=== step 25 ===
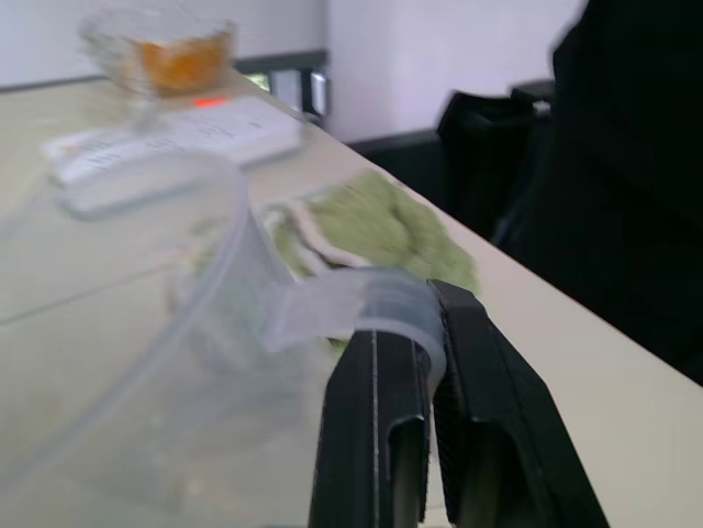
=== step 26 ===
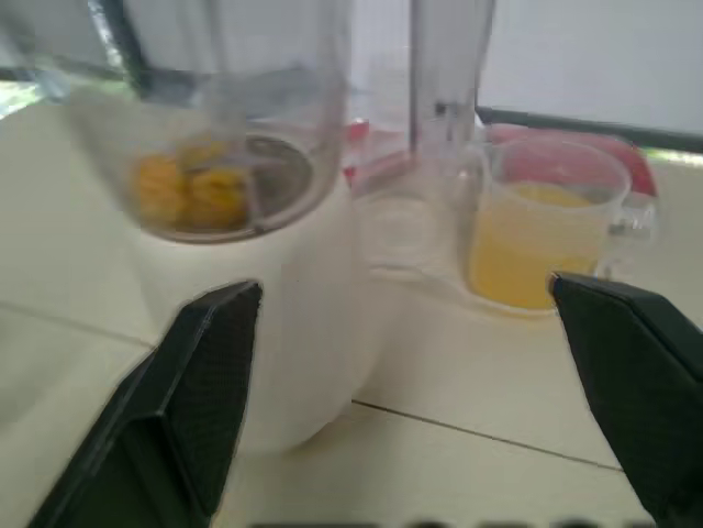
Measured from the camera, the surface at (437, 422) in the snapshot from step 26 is 27.0 centimeters away.
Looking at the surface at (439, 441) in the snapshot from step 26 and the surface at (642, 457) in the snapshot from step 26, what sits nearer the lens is the surface at (642, 457) in the snapshot from step 26.
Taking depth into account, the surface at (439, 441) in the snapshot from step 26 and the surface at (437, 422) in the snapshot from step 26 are 1.2 centimeters apart.
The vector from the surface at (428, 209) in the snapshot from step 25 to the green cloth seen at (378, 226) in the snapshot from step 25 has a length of 5.2 centimeters.
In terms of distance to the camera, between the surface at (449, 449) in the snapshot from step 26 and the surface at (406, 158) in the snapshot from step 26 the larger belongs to the surface at (406, 158) in the snapshot from step 26.
